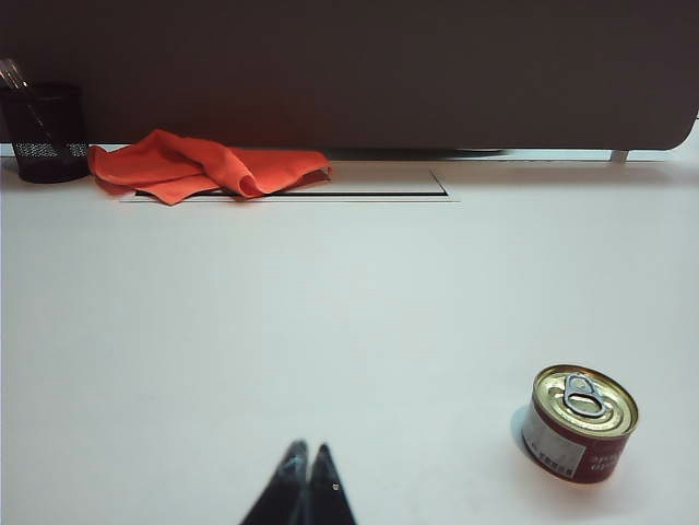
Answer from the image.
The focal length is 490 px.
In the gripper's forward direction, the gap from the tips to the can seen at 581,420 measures 0.13 m.
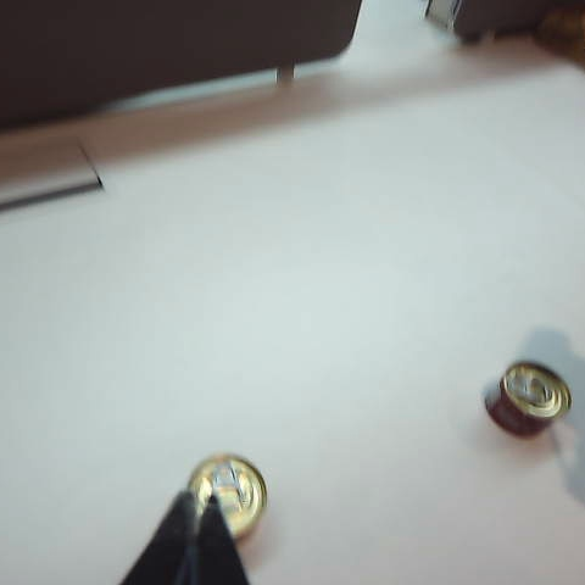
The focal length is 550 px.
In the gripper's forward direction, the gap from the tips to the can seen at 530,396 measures 0.29 m.
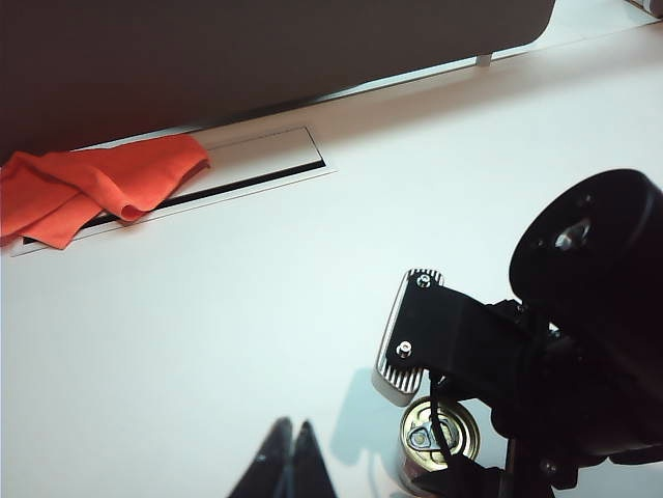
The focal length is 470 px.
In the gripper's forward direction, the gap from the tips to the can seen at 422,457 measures 0.15 m.
